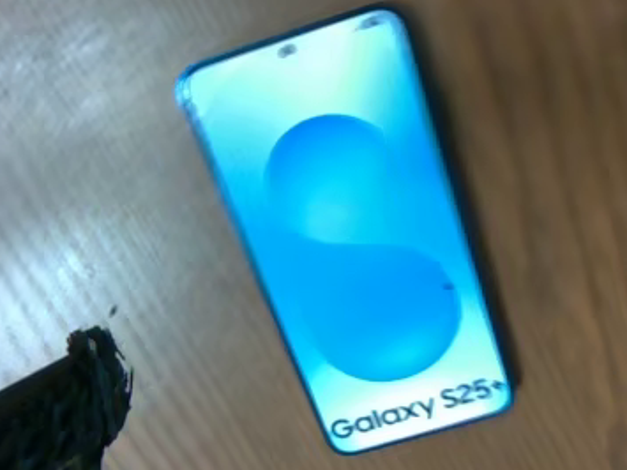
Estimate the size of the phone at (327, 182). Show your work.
True size ≈ 15.5 cm
Endpoints: (284, 35), (402, 439)
Apparent size = √((402 − 284)² + (439 − 35)²) = 421 px
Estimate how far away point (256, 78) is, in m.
0.183
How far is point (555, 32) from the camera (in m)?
0.190
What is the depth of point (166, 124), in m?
0.192
